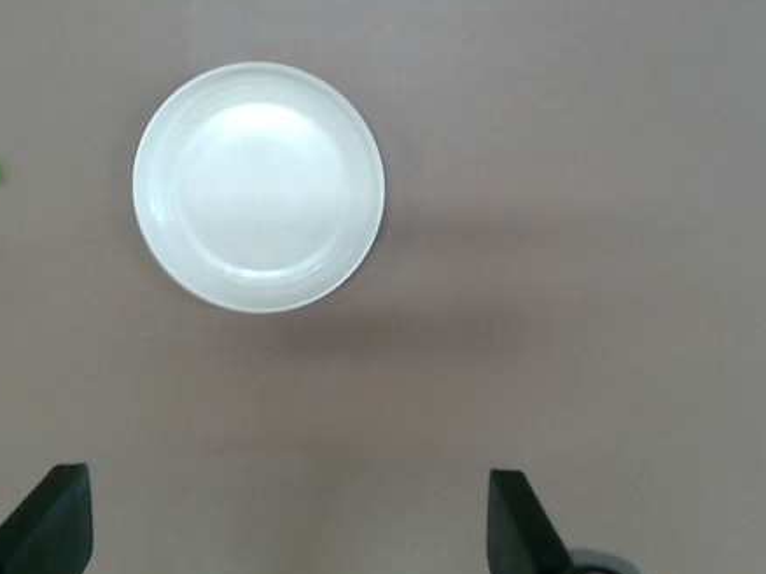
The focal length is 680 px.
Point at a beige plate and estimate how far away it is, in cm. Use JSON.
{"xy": [257, 186], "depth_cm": 55.5}
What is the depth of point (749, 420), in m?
0.589
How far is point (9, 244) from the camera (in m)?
0.573
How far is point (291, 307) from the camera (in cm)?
55.4
